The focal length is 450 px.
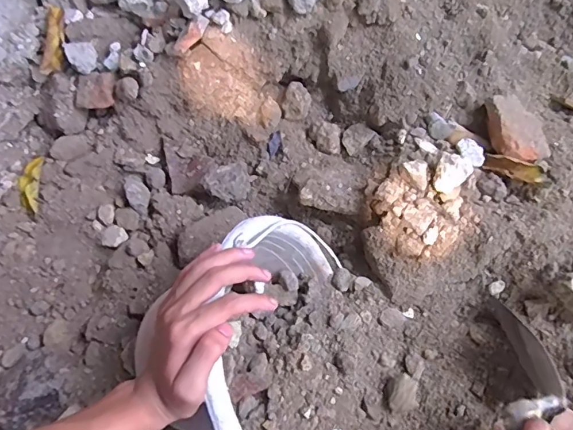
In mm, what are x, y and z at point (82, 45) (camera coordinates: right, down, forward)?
(-274, -229, 603)

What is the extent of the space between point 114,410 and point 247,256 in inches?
6.20

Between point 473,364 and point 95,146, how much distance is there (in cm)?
58.4

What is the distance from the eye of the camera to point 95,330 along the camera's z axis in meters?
0.58

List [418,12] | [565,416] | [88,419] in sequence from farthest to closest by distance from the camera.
1. [418,12]
2. [565,416]
3. [88,419]

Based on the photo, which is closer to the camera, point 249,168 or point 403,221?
point 403,221

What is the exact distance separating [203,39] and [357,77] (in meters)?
0.22

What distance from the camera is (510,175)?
0.59 meters

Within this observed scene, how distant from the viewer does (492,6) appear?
643 mm

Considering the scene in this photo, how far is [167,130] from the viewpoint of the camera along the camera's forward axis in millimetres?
671

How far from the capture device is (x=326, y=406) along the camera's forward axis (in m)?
0.50

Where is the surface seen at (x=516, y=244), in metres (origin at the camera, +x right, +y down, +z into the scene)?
(0.288, 0.037, 0.547)

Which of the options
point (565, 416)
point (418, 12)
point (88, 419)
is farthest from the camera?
point (418, 12)

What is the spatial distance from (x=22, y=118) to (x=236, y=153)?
0.31 m

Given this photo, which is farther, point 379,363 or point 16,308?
point 16,308

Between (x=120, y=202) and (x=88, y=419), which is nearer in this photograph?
(x=88, y=419)

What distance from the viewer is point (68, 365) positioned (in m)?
0.56

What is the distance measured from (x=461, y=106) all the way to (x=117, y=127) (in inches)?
19.45

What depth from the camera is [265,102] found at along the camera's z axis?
0.65 meters

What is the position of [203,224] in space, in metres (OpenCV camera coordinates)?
(-0.111, 0.012, 0.608)

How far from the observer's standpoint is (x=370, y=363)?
538 mm

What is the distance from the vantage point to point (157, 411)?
37.7 cm
